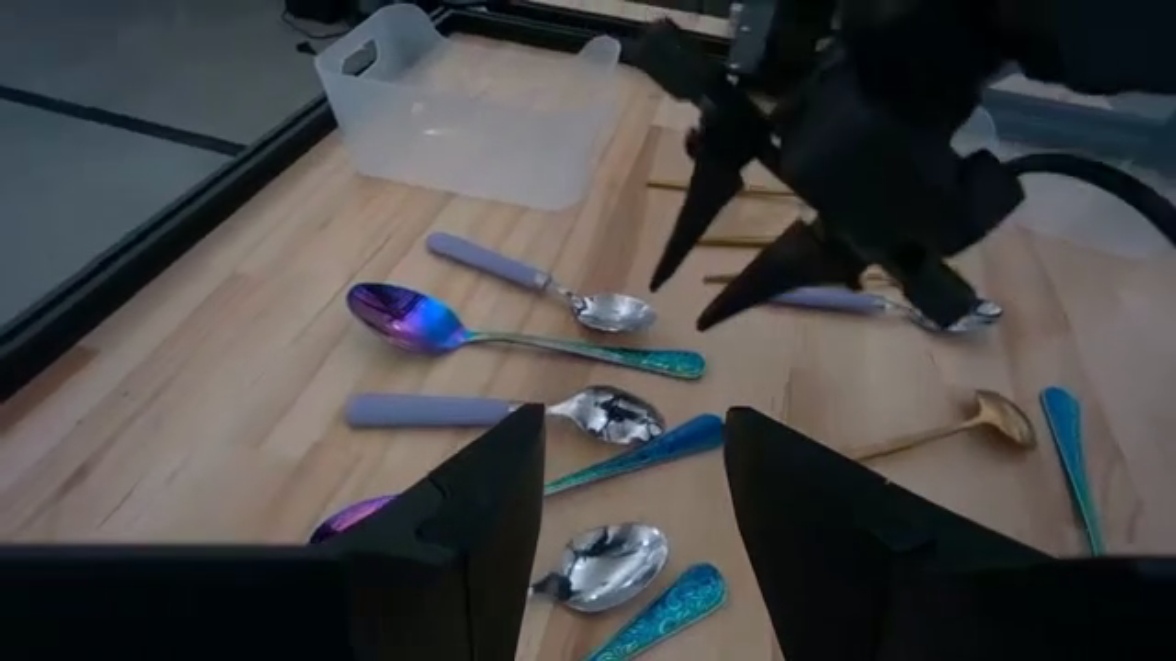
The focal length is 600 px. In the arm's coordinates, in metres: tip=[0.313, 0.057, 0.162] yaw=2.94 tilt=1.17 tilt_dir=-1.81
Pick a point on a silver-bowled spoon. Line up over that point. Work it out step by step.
Silver-bowled spoon: pixel (614, 313)
Spot straight below the gripper: below the picture
Error right in the picture ~ 0.013 m
Error up in the picture ~ 0.204 m
Picture right, in the arm's axes = (cos(yaw), sin(yaw)) = (cos(2.94), sin(2.94)) = (-0.980, 0.200)
Picture up, in the arm's axes = (-sin(yaw), cos(yaw)) = (-0.200, -0.980)
Move = error right * picture right + error up * picture up = 0.013 * (-0.980, 0.200) + 0.204 * (-0.200, -0.980) = (-0.054, -0.197) m
Goal = tip + move = (0.313, 0.057) + (-0.054, -0.197) = (0.259, -0.140) m
Length of the move = sqrt((-0.054)**2 + (-0.197)**2) = 0.204 m
Lined up before the move (within 0.02 m)? 0.204 >= 0.02, so no
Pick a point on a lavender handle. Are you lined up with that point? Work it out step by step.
Lavender handle: pixel (447, 245)
Spot straight below the gripper: below the picture
Error right in the picture ~ -0.096 m
Error up in the picture ~ 0.264 m
Picture right, in the arm's axes = (cos(yaw), sin(yaw)) = (cos(2.94), sin(2.94)) = (-0.980, 0.200)
Picture up, in the arm's axes = (-sin(yaw), cos(yaw)) = (-0.200, -0.980)
Move = error right * picture right + error up * picture up = -0.096 * (-0.980, 0.200) + 0.264 * (-0.200, -0.980) = (0.041, -0.278) m
Goal = tip + move = (0.313, 0.057) + (0.041, -0.278) = (0.354, -0.221) m
Length of the move = sqrt(0.041**2 + (-0.278)**2) = 0.281 m
Lined up (within 0.02 m)? 0.281 >= 0.02, so no
